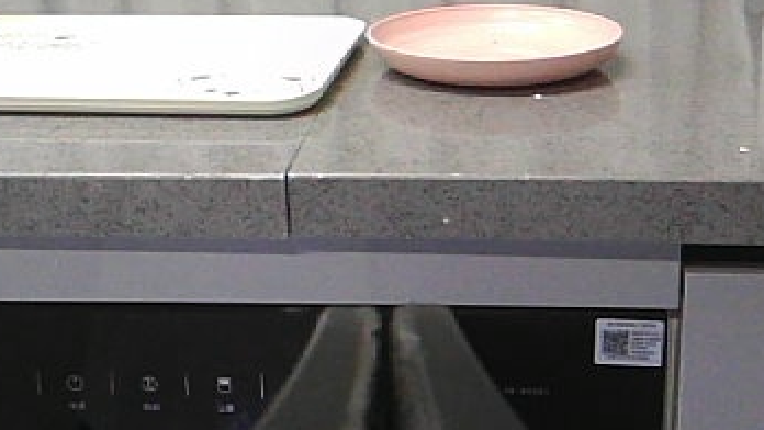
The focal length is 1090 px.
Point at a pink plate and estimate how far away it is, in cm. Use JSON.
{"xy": [473, 34], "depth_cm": 92.8}
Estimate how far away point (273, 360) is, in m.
0.68
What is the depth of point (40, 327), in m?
0.68
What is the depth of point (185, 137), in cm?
69.8
